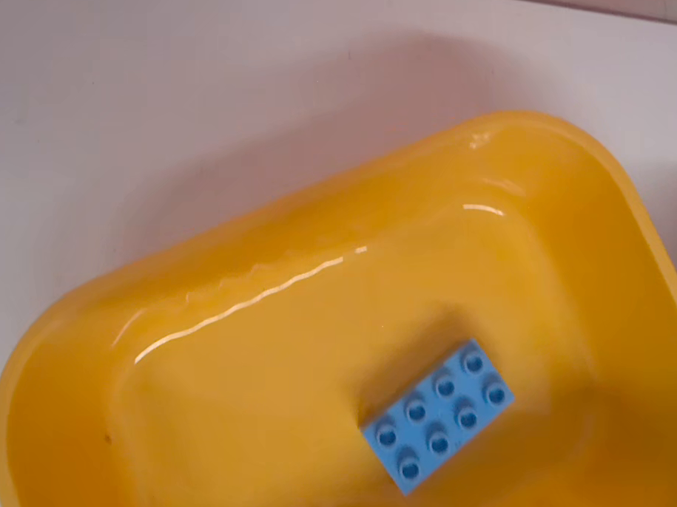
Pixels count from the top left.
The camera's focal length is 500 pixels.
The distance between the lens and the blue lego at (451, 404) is 21.7 centimetres.
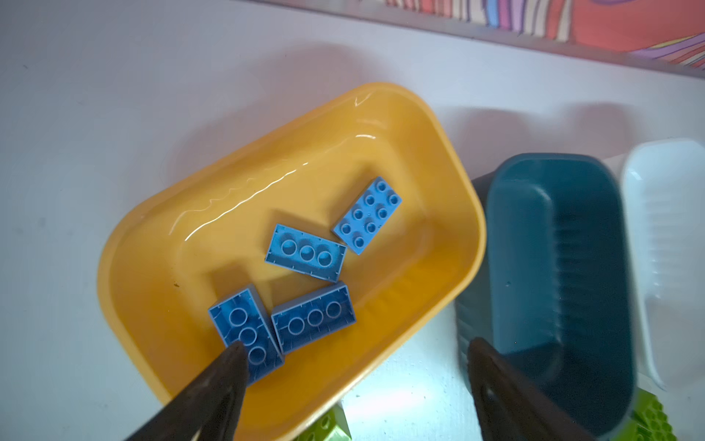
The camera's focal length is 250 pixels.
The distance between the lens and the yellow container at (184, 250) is 19.6 centimetres.
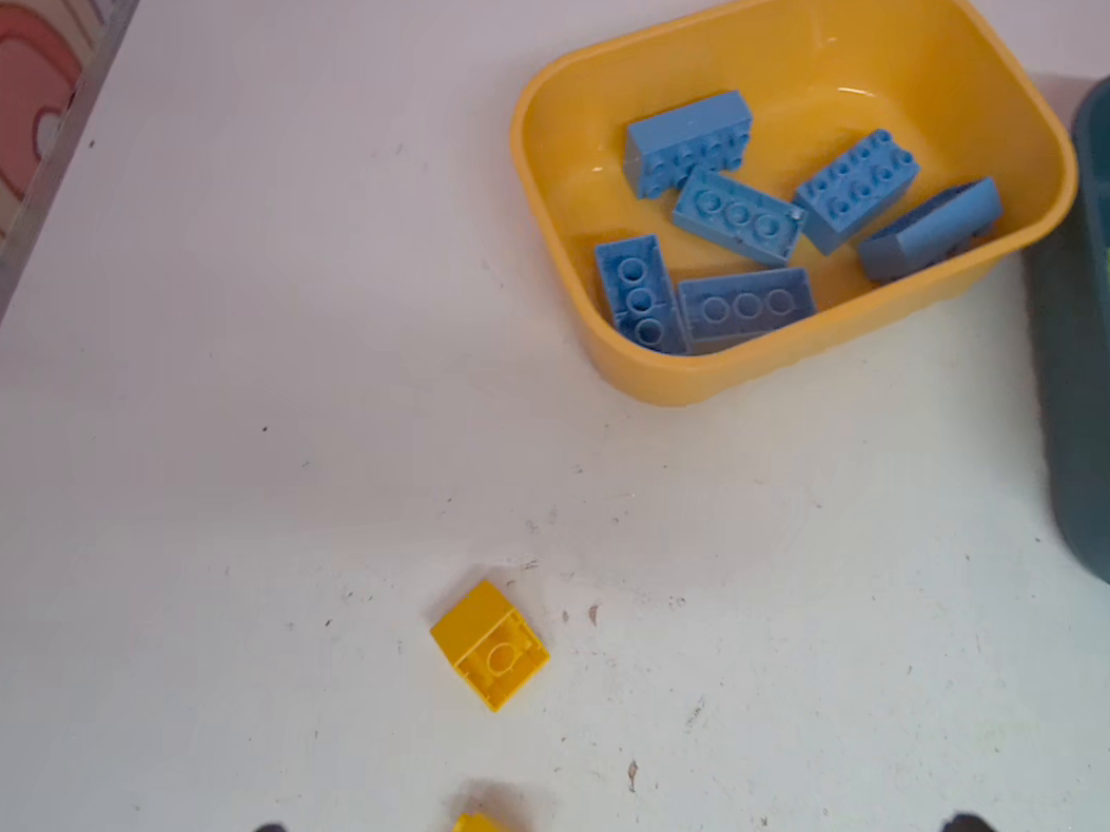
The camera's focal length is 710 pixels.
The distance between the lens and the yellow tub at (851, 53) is 39.0 centimetres.
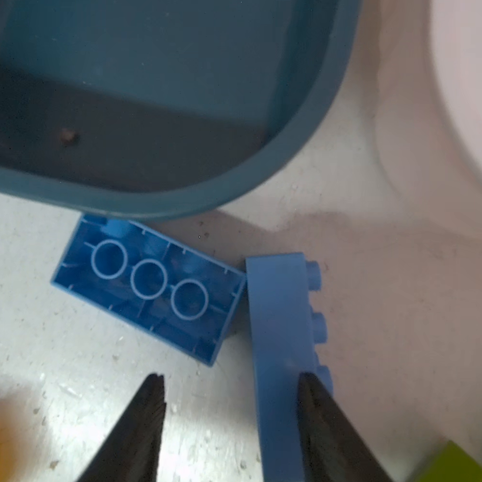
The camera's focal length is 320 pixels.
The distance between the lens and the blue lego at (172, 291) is 11.5 centimetres.
